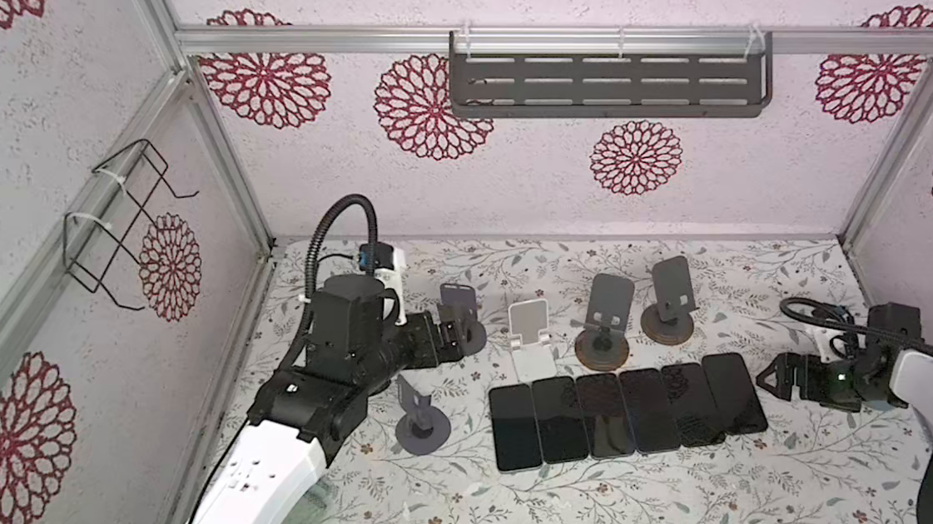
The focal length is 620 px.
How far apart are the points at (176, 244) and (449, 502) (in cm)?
59.7
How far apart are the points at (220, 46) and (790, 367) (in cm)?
97.4
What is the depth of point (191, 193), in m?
0.90
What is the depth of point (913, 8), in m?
0.94
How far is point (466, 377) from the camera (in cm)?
104.2
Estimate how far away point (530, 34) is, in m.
0.94
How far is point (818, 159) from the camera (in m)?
1.15
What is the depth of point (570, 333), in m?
1.09
